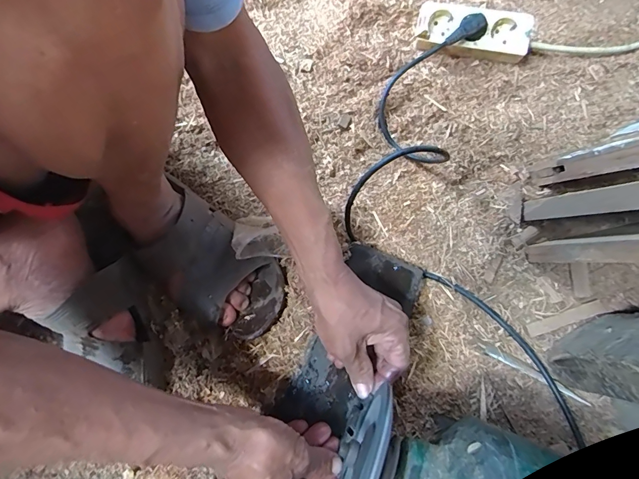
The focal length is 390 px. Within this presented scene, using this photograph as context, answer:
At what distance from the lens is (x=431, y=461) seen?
11.91 inches

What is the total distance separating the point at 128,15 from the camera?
0.167 meters

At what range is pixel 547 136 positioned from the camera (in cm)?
56.8

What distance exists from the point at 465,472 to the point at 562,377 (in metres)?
0.249

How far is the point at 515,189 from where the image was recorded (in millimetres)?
524

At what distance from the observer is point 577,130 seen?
0.569m

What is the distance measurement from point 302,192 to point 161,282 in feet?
0.707

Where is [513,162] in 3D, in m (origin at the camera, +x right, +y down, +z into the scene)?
(0.275, -0.109, 0.556)

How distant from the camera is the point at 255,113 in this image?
0.342m

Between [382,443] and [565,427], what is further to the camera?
[565,427]

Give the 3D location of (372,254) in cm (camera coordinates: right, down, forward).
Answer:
(6.3, 1.8, 47.1)

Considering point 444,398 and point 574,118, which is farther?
point 574,118

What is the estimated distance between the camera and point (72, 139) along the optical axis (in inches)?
8.95

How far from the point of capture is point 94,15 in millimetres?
157

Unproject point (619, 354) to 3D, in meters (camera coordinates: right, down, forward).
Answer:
(0.291, 0.112, 0.381)

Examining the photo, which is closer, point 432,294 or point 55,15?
point 55,15

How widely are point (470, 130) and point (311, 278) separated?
0.356m

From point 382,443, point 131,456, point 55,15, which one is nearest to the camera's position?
point 55,15

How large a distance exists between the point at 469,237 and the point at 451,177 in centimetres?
8.9

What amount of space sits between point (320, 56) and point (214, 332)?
1.402 ft

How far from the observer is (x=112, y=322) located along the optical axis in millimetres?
405

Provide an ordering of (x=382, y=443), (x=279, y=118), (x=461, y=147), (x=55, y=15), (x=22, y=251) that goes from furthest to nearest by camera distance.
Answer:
(x=461, y=147) > (x=22, y=251) > (x=279, y=118) > (x=382, y=443) > (x=55, y=15)

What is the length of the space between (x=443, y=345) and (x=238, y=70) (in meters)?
0.373
